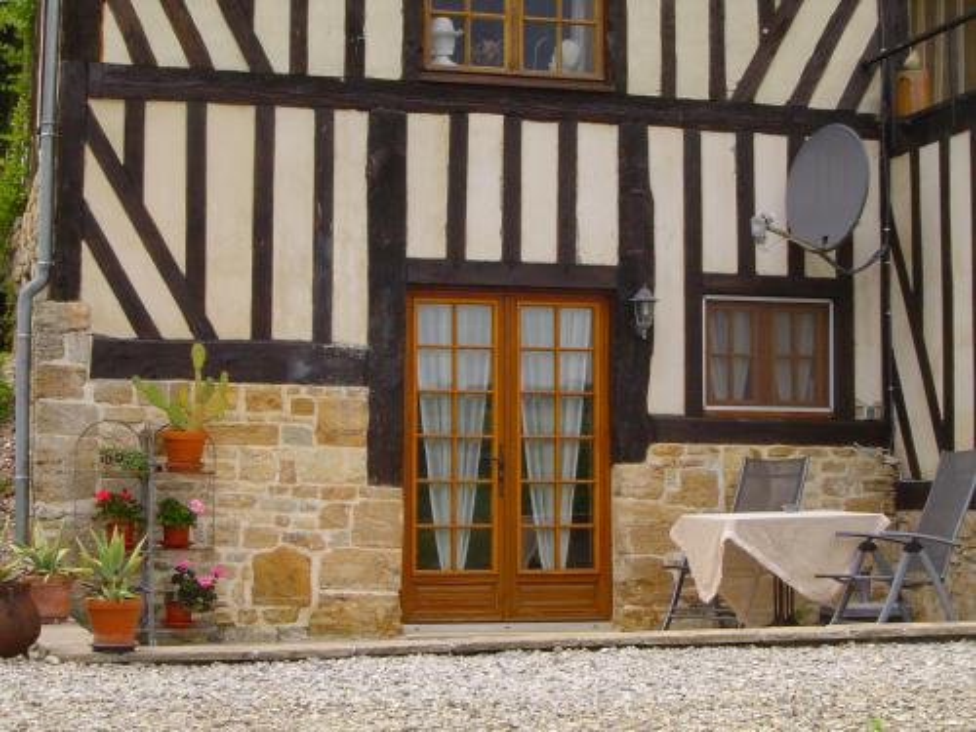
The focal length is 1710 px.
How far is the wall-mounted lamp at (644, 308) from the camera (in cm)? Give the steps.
Endpoints: (639, 287), (648, 338)
Actual size ≈ 27.1 cm
Apparent size = √((648 − 639)² + (338 − 287)²) = 52 px
Depth = focal length × actual size / apparent size = 1710 × 27.1 / 52 = 891.2 cm
